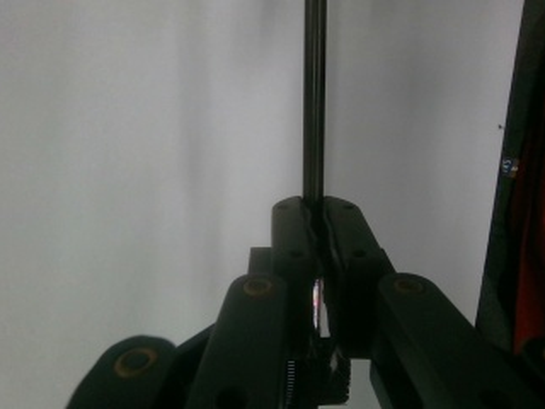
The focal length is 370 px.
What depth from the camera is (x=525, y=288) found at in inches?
9.10

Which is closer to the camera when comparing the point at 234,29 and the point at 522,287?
the point at 234,29

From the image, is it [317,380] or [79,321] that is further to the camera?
[79,321]

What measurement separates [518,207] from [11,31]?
0.950ft

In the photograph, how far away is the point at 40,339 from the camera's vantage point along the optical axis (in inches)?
6.02

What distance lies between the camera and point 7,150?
0.497 ft

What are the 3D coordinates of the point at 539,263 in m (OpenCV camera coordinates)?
(0.163, 0.036, 0.222)

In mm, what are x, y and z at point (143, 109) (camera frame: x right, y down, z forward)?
(-54, -40, 156)

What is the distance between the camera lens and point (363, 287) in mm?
76

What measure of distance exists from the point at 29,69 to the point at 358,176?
145 millimetres

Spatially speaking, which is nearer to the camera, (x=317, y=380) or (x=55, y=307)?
(x=317, y=380)

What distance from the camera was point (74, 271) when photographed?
15.4 cm

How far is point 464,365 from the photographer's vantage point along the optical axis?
0.052 m

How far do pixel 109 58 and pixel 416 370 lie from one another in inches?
6.26

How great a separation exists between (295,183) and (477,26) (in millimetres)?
112

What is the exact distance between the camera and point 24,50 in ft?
0.498

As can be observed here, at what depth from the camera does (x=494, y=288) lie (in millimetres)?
239

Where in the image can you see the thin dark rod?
(312, 94)
